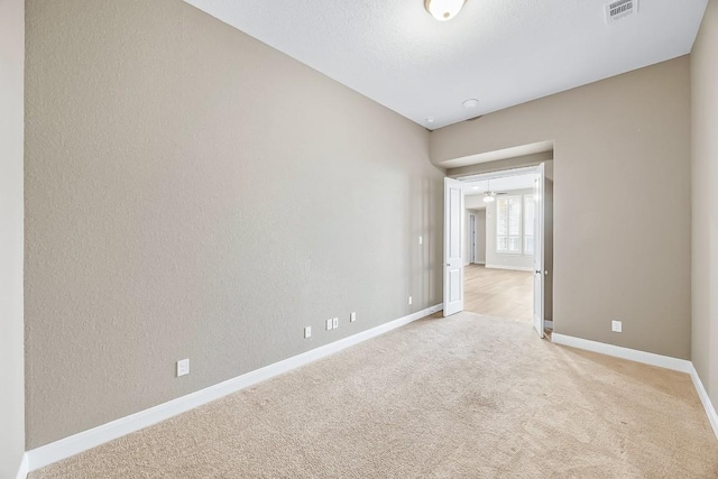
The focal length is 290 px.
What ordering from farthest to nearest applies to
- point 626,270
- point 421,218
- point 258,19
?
point 421,218
point 626,270
point 258,19

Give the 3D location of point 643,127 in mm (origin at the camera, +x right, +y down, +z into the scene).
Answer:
(3042, -1200, 3084)

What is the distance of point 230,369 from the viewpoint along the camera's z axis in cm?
252

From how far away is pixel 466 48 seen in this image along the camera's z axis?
109 inches

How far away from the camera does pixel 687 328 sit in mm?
2867

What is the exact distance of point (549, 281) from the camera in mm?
4180

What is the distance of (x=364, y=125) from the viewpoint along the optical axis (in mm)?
3779

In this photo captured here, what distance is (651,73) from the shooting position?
3025 mm

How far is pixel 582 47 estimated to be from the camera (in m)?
2.75

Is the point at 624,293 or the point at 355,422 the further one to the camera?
the point at 624,293

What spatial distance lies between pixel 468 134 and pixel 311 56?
2.67m

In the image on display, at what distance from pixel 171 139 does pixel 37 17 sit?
0.87 m

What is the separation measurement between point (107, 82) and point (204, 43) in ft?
2.70

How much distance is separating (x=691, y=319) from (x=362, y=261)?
3363 mm

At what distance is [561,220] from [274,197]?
3487mm

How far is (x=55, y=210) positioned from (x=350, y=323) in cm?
281

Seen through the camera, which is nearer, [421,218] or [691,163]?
[691,163]

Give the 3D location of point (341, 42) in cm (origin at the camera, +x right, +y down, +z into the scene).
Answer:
(-16, -185, 270)

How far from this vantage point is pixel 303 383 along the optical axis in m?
2.68

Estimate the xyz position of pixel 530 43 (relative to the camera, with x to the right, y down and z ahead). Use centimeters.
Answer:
(158, -182, 267)

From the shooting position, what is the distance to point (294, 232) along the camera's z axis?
9.82 ft

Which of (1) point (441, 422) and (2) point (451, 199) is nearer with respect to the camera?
(1) point (441, 422)

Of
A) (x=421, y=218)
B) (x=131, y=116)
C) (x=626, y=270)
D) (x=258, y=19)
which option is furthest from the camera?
(x=421, y=218)
